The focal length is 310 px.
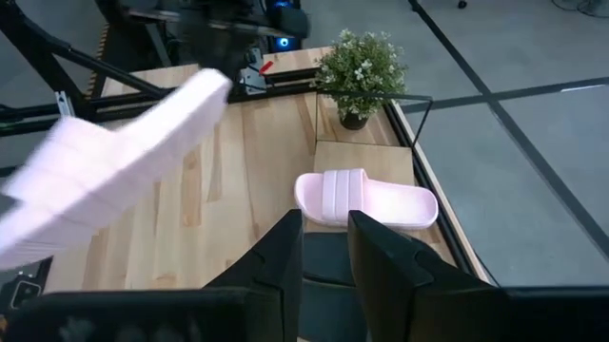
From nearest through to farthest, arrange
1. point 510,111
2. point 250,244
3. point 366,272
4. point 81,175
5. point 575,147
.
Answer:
1. point 366,272
2. point 81,175
3. point 250,244
4. point 575,147
5. point 510,111

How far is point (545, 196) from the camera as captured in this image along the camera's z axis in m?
1.606

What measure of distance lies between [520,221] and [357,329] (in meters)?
1.483

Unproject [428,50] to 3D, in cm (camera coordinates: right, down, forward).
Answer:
(97.0, -90.6, 236.6)

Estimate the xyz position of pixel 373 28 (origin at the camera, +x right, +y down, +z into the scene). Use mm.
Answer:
(594, -1175, 2576)

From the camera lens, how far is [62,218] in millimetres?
210

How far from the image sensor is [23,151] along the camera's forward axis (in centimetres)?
72.3

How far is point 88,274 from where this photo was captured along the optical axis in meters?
0.554

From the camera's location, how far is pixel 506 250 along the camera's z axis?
1.436 meters

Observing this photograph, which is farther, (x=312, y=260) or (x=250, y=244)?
(x=250, y=244)

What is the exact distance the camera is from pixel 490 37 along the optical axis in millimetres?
2454

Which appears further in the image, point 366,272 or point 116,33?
point 116,33

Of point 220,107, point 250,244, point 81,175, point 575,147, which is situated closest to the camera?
point 81,175

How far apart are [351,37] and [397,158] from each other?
0.254m

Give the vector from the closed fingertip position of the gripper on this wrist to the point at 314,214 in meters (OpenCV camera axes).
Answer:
(0.010, 0.059, 0.420)

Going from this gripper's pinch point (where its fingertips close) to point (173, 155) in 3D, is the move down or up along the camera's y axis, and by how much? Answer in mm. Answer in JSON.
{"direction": "up", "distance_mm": 31}

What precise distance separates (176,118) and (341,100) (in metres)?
0.409

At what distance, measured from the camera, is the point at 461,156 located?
176.4 centimetres

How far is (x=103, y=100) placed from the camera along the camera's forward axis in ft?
2.578

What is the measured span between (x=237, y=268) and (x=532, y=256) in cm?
177.2

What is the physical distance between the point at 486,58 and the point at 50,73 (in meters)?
2.597

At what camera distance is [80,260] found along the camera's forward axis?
568mm

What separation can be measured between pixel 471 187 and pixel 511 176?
0.847ft

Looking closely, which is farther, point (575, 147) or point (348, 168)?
point (575, 147)

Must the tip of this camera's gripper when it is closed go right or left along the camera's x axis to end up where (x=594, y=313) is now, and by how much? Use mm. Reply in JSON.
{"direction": "right", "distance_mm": 23}

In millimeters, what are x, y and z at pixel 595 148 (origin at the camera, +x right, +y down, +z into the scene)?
(1711, -116, 1790)

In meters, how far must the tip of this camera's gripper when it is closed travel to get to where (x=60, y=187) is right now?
0.197
